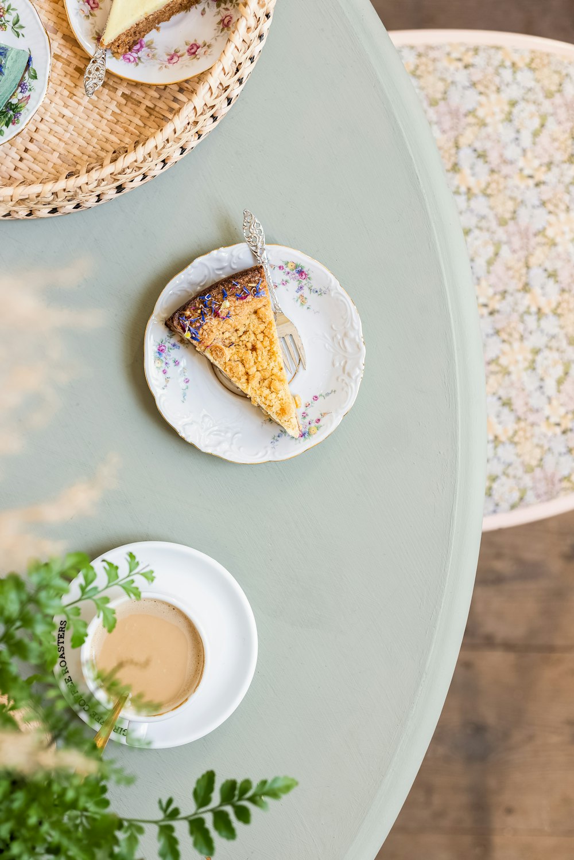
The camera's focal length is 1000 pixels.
<question>Using depth, how far is the silver fork at pixel (282, 319) from the spot at (21, 268)? Roughly is fine.</question>
<answer>Best guess: 22 cm.</answer>
<question>distance camera the spot at (21, 268)
Roughly is fine.</question>
<answer>Approximately 83 cm.</answer>
<question>Under 40 cm from the camera, the plate with floral rim at pixel (235, 412)? Reply YES or NO.</question>
<answer>NO</answer>
<question>How much distance separates the camera from the silver fork at pixel (282, 319)? Roughly is fine.</question>
<answer>Depth: 83 cm.</answer>
<question>Find the real distance, not the image one, between the cheesecake slice at pixel (241, 340) and the plate with floral rim at pixel (235, 412). Roughly is fine.</question>
<answer>They're about 6 cm apart.</answer>
<question>Pick the farther one: the cheesecake slice at pixel (241, 340) or the gold spoon.</question>
<answer>Probably the cheesecake slice.</answer>
